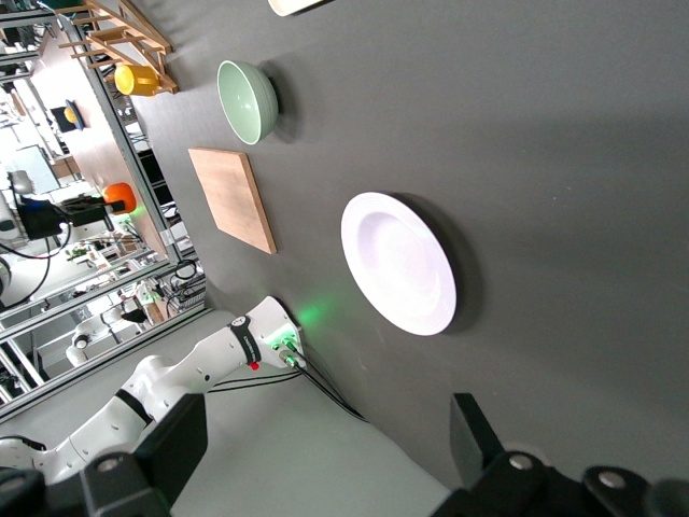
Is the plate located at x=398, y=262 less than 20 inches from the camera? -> no
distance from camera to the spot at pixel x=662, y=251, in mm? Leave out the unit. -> 335
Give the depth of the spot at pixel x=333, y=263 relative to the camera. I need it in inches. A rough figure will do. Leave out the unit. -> 31
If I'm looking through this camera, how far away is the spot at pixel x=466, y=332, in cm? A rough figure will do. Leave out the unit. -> 57
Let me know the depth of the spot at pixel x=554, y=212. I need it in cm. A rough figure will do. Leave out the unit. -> 39
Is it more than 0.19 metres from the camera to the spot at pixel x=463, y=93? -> yes
